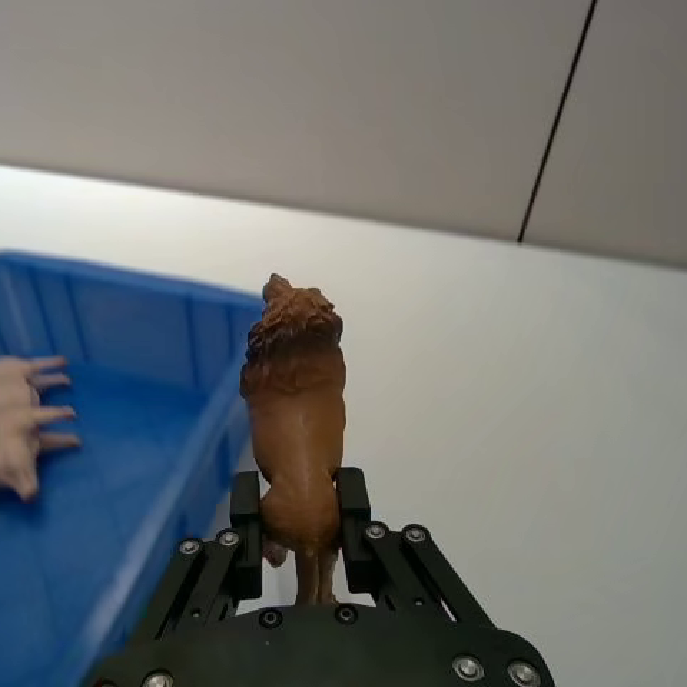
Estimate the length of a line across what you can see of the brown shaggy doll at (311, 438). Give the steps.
Actual size ≈ 2.8 cm
Edges: (252, 438), (344, 438)
Size in pixels = 344 - 252 = 92 px
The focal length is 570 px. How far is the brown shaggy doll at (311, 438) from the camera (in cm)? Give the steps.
Distance from the camera = focal length · actual size / size in pixels = 570 · 2.8 / 92 = 17.3 cm
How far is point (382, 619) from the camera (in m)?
0.11
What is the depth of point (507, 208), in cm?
49.1
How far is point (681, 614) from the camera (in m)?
0.25
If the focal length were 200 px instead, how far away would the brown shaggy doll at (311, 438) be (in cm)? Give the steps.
Distance from the camera = focal length · actual size / size in pixels = 200 · 2.8 / 92 = 6.1 cm
